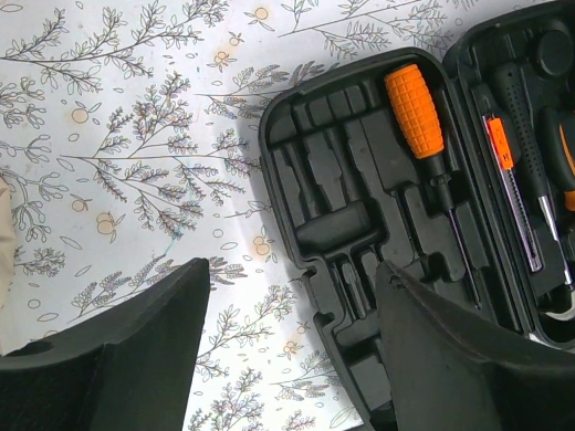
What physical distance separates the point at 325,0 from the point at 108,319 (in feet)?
0.908

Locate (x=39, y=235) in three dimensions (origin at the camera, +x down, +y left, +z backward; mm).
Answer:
(12, 148, -259)

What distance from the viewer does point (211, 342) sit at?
0.287 meters

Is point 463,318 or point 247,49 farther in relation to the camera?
point 247,49

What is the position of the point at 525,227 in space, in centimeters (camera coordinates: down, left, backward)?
(0.9, -17.9, -31.5)

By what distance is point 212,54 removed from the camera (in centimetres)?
28.1

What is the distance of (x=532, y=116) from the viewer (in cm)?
32.2

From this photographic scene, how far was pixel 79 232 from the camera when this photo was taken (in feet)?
0.868

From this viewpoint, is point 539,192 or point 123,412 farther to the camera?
point 539,192

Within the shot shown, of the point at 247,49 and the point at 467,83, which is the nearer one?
the point at 247,49

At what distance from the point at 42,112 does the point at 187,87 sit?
3.39 inches

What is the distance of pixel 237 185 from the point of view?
0.288 metres

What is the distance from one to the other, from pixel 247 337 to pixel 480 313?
0.573ft

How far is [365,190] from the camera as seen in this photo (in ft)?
0.942

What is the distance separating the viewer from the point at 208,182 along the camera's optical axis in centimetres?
28.3

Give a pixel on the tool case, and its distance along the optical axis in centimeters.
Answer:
(315,181), 27.4 centimeters

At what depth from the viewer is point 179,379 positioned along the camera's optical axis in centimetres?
11.5

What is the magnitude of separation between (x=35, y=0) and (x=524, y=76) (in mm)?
335
